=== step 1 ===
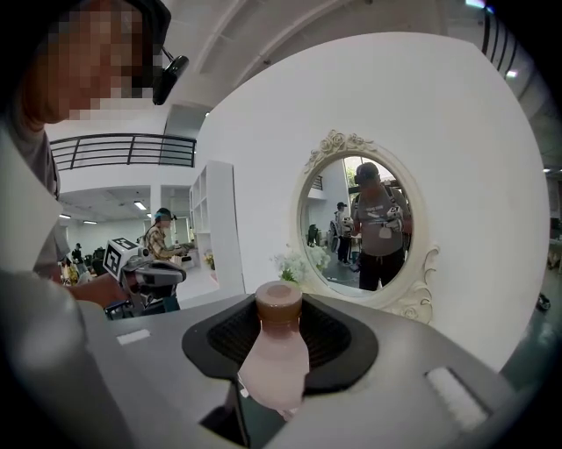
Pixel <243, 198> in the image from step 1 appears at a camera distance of 42 inches.
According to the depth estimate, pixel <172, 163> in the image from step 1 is 95 inches from the camera.
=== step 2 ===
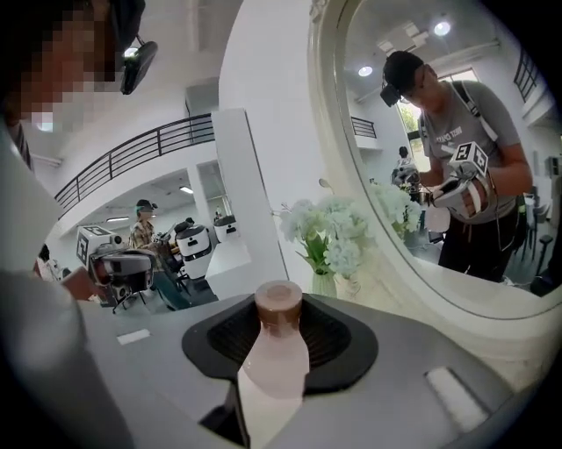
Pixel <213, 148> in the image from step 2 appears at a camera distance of 99 inches.
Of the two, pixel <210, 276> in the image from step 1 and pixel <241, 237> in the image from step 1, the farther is pixel <210, 276> in the image from step 1.
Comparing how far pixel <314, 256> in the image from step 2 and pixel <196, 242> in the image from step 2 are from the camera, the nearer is pixel <314, 256> in the image from step 2.
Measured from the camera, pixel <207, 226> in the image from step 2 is 104 inches away.
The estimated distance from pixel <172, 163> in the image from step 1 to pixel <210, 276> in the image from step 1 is 114 inches.
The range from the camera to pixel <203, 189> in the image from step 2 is 102 inches.
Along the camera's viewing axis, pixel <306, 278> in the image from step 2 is 29 inches out.
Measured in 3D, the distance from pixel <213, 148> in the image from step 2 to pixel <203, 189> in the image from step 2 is 38 inches.
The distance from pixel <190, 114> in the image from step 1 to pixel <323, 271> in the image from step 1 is 190 inches.
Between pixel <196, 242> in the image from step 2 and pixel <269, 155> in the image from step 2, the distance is 77 inches.
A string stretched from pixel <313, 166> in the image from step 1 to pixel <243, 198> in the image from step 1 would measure 27 inches.
